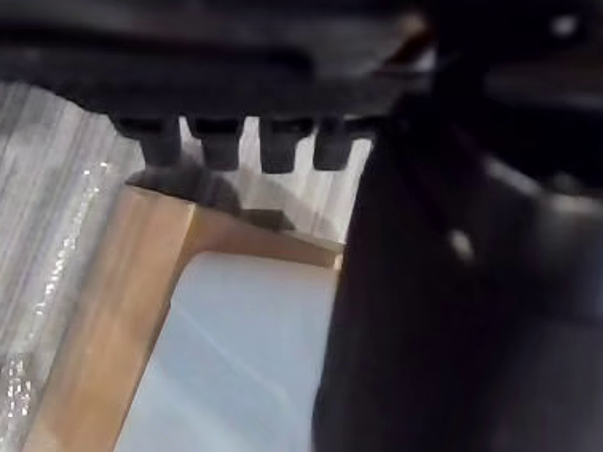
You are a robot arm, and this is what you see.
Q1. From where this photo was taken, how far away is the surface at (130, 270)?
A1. 25 in.

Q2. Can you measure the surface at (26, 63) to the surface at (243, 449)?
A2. 17 in.

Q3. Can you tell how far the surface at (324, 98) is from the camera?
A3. 3 in.

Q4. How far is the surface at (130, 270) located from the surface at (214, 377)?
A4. 9 in.

